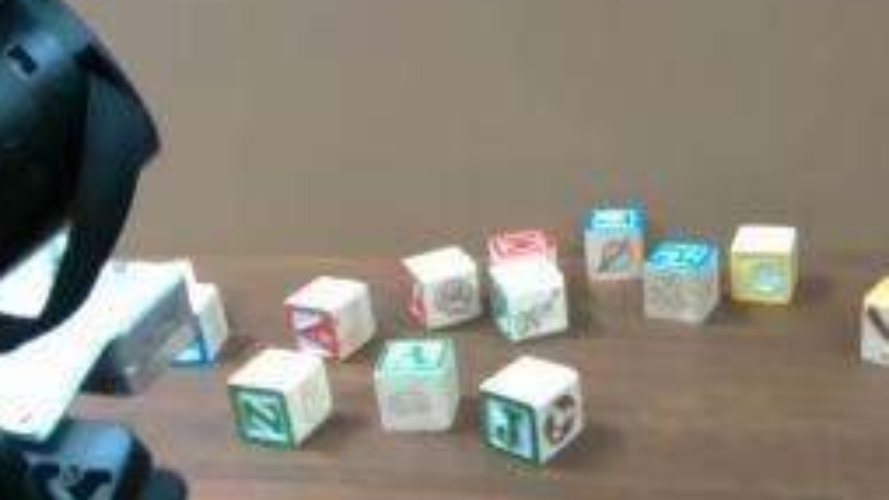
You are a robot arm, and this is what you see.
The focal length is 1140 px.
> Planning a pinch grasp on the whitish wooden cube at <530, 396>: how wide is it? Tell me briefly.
The estimated width of the whitish wooden cube at <530, 396> is 4.2 cm.
